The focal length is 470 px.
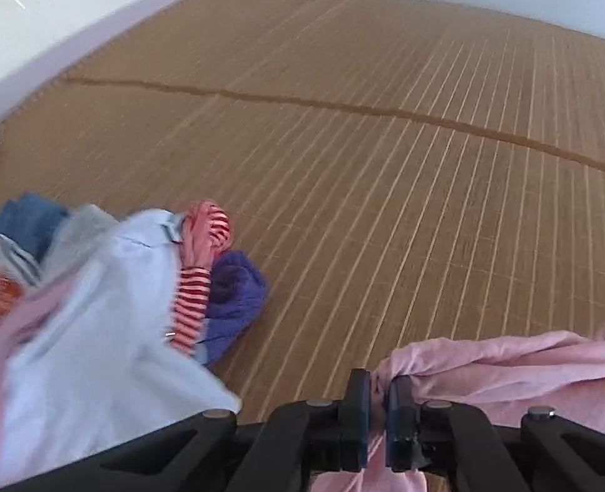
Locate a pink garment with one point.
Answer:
[600,387]

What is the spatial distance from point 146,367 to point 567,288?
1.822ft

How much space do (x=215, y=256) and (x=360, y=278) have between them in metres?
0.195

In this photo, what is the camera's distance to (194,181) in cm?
81.8

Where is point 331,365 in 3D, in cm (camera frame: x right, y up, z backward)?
(3.3, -13.9, -53.3)

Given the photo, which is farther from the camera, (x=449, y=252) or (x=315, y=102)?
(x=315, y=102)

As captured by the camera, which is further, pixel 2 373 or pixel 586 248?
pixel 586 248

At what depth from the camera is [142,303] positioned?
50.3 cm

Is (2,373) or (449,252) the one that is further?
(449,252)

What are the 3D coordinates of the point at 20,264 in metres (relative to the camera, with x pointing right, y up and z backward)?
(-0.443, -0.015, -0.628)

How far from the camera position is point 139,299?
1.651ft

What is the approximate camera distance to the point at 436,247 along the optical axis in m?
0.652

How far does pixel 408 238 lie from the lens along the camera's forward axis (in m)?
0.670

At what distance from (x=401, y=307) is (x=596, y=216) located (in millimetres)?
407

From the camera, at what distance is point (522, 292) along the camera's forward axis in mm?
581

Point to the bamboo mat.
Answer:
(443, 161)

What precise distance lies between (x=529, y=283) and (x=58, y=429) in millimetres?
619

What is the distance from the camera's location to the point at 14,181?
3.013 feet

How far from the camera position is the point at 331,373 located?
52.1 centimetres
